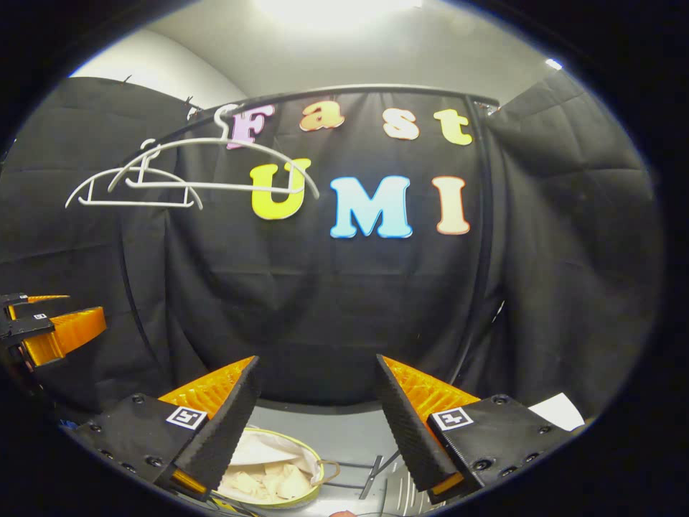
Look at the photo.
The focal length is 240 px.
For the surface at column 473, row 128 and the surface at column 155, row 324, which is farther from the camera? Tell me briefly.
the surface at column 473, row 128
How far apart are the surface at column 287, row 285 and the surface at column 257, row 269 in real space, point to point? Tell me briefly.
About 15.5 cm, straight-line.
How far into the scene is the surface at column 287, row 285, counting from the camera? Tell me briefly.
About 93.6 cm.
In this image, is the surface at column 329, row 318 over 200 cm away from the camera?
No.
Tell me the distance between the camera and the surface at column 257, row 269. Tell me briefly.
Depth: 93.6 cm.
